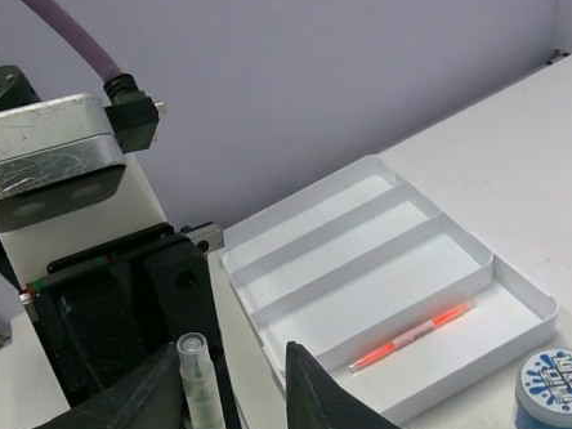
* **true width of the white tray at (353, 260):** 11in
